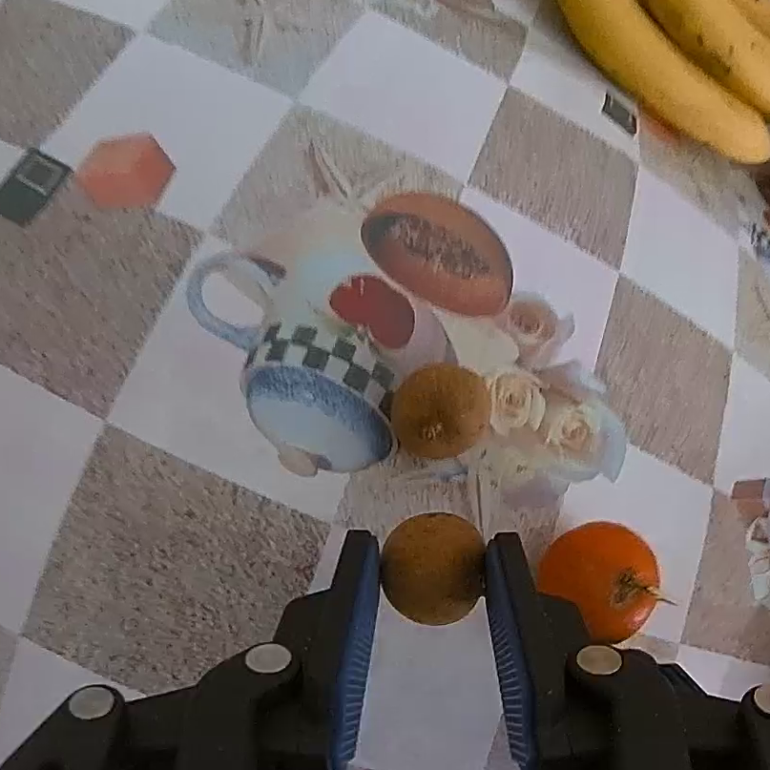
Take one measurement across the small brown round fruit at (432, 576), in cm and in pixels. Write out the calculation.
Physical span ≈ 2.5 cm
Edge pixels: (431, 625), (434, 512)
Apparent span = √((434 − 431)² + (625 − 512)²) = 113 px
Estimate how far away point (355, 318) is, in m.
0.168
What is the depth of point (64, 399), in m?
0.132
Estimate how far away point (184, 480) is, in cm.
13.9
